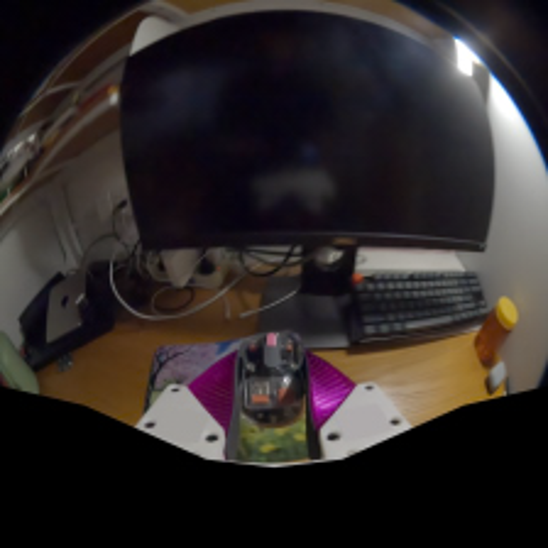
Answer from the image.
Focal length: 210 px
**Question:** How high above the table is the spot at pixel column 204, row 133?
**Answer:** 0.319 m.

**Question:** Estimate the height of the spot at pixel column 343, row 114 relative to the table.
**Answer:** 0.333 m.

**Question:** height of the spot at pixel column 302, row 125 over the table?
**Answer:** 0.317 m.

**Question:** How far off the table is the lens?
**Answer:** 0.306 m.

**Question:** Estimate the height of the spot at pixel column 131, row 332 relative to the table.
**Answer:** 0.000 m.

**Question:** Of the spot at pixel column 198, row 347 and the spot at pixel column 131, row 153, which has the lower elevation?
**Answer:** The spot at pixel column 198, row 347.

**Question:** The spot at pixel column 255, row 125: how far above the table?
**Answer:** 0.320 m.

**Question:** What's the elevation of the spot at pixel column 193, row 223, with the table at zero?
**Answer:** 0.214 m.

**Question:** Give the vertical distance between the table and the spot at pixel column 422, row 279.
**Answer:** 0.072 m.

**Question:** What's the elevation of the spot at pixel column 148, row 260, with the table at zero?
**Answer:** 0.045 m.

